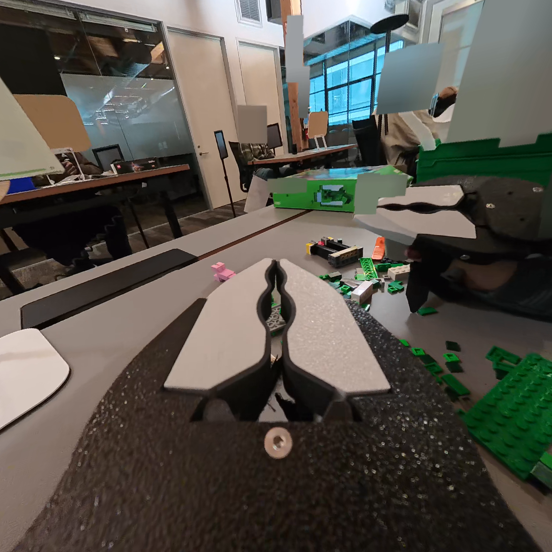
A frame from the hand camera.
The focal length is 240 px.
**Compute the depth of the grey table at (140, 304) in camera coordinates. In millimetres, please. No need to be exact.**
about 325 mm

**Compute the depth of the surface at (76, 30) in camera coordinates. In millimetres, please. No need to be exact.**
about 2625 mm

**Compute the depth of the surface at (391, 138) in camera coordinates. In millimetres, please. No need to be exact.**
about 1873 mm

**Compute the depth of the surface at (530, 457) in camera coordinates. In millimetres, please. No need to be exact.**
about 125 mm

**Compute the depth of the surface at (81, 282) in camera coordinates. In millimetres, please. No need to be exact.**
about 419 mm

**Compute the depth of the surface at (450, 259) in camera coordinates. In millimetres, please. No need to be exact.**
about 208 mm

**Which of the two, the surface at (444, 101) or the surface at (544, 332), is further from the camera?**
the surface at (444, 101)

